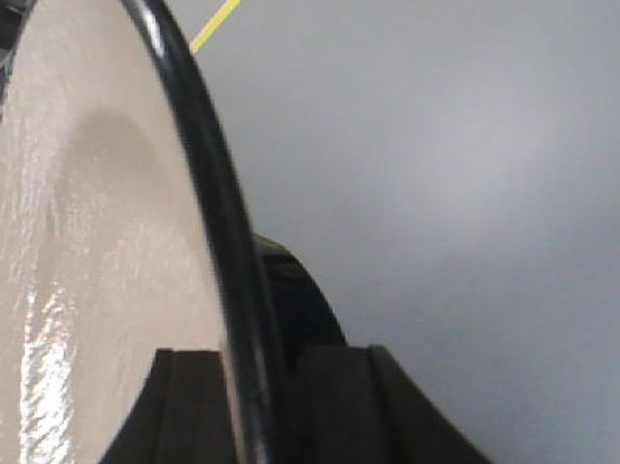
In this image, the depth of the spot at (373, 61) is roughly 169 centimetres.
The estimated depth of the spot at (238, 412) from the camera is 9 centimetres.
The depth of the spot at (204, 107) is 11 centimetres.
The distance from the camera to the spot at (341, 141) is 171 centimetres.
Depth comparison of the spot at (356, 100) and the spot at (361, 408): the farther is the spot at (356, 100).
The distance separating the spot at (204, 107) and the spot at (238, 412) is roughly 5 centimetres.
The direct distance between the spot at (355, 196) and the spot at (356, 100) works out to 23 centimetres.
